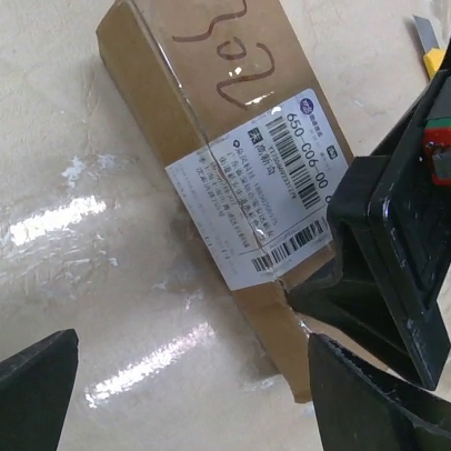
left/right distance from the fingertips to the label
right by 2.9 centimeters
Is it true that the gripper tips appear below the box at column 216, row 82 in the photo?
yes
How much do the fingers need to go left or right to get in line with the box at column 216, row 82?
right by 1.0 centimeters
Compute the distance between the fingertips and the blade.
35.6 centimeters
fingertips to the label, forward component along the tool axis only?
9.1 centimeters
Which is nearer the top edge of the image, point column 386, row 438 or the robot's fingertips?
the robot's fingertips
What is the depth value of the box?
20.2 centimeters
